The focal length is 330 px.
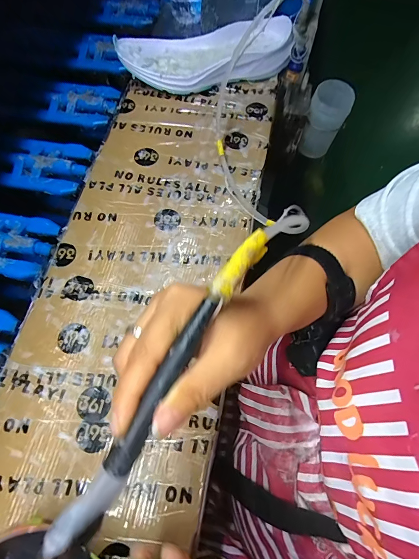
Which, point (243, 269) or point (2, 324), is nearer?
point (243, 269)

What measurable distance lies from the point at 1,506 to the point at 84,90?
0.61 metres

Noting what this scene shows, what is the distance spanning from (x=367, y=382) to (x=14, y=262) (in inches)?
17.38

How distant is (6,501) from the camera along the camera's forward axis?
29.6 centimetres

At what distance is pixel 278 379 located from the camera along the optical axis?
1.183 ft

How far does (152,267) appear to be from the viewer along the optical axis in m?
0.40

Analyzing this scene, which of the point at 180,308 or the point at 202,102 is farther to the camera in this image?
the point at 202,102

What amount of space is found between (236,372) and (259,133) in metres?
0.42

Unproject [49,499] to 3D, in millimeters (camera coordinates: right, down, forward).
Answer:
(-148, 203, 297)

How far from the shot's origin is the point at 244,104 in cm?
52.2

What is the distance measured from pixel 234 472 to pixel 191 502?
8.6 centimetres

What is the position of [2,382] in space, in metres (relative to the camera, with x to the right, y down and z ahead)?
(-0.216, 0.108, 0.339)

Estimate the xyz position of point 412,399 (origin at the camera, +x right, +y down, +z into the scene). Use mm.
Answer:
(107, 63, 170)

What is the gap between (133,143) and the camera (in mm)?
483

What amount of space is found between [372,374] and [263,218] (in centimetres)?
25.6

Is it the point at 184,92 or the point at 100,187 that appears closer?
the point at 100,187

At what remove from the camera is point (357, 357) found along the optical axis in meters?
0.21

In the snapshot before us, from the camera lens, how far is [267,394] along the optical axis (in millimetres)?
337

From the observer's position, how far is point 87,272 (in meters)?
0.39

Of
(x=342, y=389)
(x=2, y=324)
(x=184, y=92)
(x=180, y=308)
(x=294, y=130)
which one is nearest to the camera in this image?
(x=180, y=308)

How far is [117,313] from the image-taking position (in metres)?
0.37

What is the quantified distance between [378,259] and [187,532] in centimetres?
29.5

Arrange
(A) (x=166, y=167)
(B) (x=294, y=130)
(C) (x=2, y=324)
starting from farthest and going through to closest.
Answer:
(B) (x=294, y=130) → (A) (x=166, y=167) → (C) (x=2, y=324)
